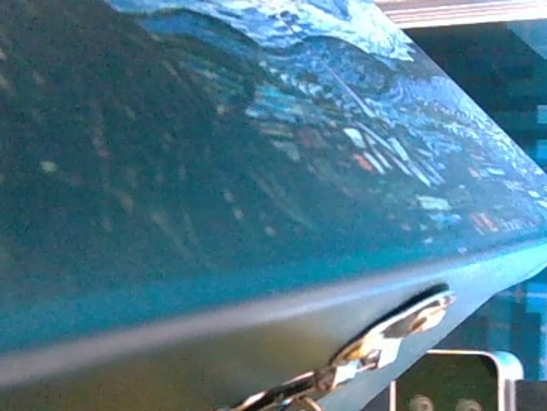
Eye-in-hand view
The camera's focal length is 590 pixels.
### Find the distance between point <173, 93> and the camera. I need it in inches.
~2.8 inches.

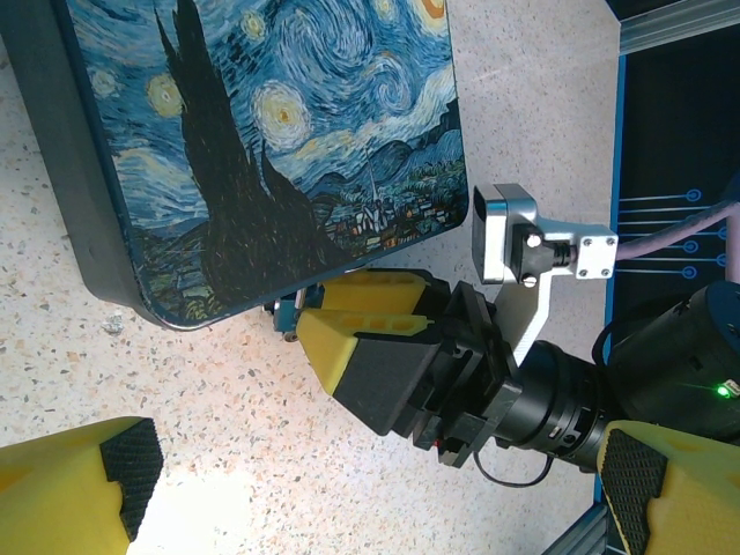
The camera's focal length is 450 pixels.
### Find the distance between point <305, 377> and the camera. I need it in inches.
~10.4 inches.

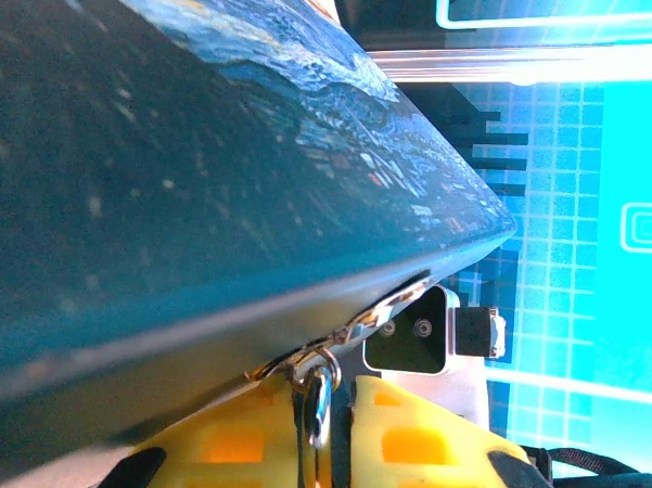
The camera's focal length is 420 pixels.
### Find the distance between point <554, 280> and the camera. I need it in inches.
~25.5 inches.

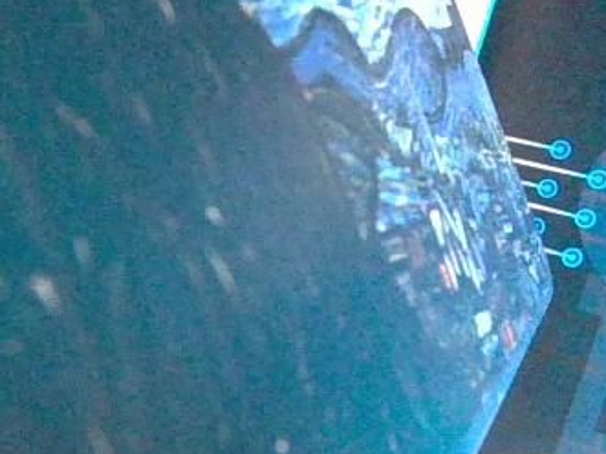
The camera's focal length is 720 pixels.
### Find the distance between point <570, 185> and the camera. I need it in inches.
~26.8 inches.

